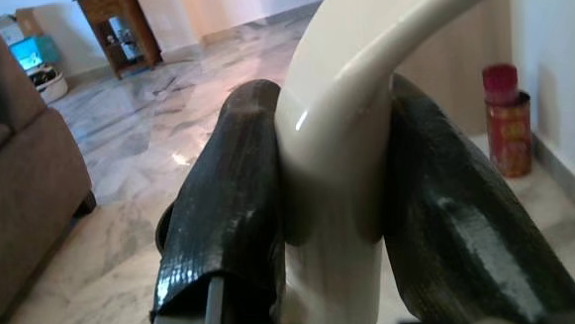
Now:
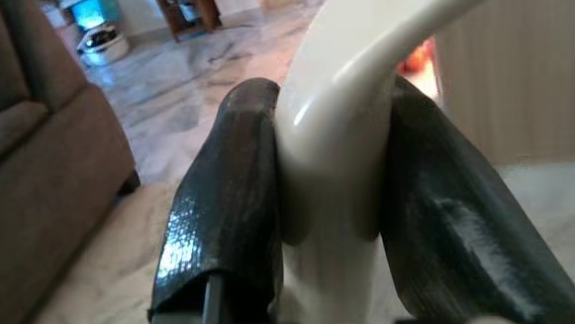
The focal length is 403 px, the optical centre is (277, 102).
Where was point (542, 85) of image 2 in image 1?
[429, 80]
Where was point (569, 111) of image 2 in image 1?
[450, 99]
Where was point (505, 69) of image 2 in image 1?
[401, 69]
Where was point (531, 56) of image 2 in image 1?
[418, 58]
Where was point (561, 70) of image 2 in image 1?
[440, 68]
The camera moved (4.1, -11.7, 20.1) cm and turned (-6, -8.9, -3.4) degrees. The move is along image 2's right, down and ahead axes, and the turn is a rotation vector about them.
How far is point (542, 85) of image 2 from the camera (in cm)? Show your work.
Match in image 1: (429, 80)
Lens distortion: small
With the camera's turn undone = (429, 80) rotated by (6, 8.9, 3.4) degrees = (510, 46)
Disparity in y = 46 - 85 = -39 px
Pixels from centre = 46 - 102 = -56 px
Depth = (focal length * move down - pixels from centre * move ahead) / disparity = (403 * (-11.7) - (-56) * 20.1) / (-39) = (-4715.1 - (-1125.6)) / (-39) = -3589.5 / (-39) = 92.0 cm
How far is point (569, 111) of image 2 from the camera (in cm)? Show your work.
Match in image 1: (450, 99)
Lens distortion: small
With the camera's turn undone = (450, 99) rotated by (6, 8.9, 3.4) degrees = (532, 68)
Disparity in y = 68 - 111 = -43 px
Pixels from centre = 68 - 102 = -34 px
Depth = (focal length * move down - pixels from centre * move ahead) / disparity = (403 * (-11.7) - (-34) * 20.1) / (-43) = (-4715.1 - (-683.4)) / (-43) = -4031.7 / (-43) = 93.8 cm
